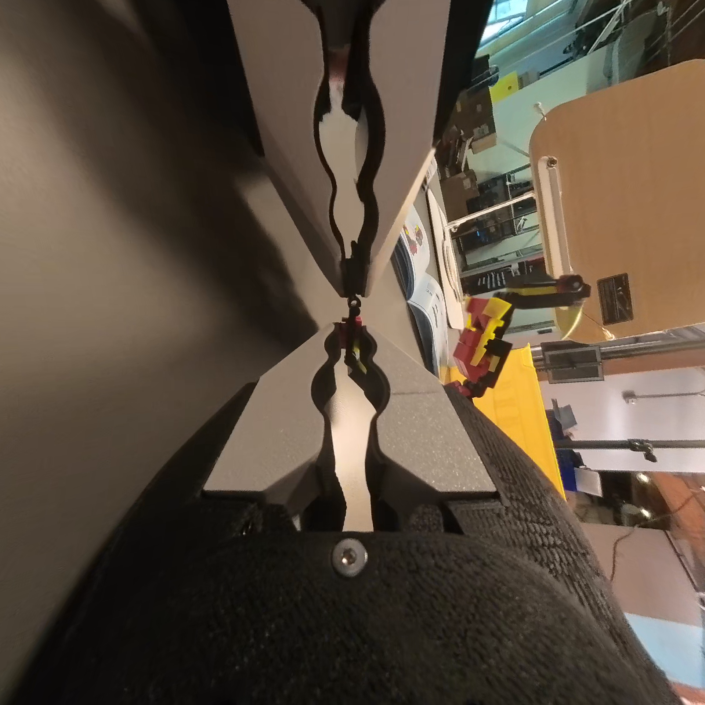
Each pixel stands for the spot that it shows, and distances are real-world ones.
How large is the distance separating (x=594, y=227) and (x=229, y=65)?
52.0 centimetres

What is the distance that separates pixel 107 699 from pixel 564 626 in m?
0.06

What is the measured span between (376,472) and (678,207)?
1.956 feet

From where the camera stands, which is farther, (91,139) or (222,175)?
(222,175)

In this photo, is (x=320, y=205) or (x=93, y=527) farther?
(x=320, y=205)

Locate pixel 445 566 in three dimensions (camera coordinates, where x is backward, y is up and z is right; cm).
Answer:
(-4.9, -3.5, 1.5)

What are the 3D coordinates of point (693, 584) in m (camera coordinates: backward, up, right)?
(-4.291, -3.369, 4.945)

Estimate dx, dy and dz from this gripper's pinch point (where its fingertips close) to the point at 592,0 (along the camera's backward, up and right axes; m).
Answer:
(-3.931, 4.851, 3.314)

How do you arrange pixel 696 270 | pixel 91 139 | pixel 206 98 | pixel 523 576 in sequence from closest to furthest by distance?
pixel 523 576 < pixel 91 139 < pixel 206 98 < pixel 696 270

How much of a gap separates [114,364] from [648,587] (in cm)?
722.6

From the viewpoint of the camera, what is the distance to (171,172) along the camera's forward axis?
94 mm

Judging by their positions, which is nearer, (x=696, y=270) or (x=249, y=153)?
(x=249, y=153)

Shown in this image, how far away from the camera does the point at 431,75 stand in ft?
0.31

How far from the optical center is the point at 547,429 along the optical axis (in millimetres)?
315

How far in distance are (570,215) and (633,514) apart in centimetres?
691.7

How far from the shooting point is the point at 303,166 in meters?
0.10

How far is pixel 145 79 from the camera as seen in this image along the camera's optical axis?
90 mm

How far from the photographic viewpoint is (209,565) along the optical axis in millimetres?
49

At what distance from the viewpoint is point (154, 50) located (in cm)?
9.4

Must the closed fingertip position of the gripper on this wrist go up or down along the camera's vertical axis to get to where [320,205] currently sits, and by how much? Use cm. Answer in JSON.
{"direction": "up", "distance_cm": 4.2}

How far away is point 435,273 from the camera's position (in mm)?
443

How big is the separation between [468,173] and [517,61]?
310.8cm

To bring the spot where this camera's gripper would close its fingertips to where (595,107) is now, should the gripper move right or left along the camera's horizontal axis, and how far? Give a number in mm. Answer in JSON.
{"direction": "right", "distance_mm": 330}

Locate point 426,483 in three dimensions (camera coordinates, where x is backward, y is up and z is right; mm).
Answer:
(-65, -29, 16)

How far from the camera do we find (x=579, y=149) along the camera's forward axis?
412 millimetres

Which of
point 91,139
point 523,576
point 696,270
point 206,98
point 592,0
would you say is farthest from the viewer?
point 592,0

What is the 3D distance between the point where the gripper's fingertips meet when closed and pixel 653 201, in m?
0.53
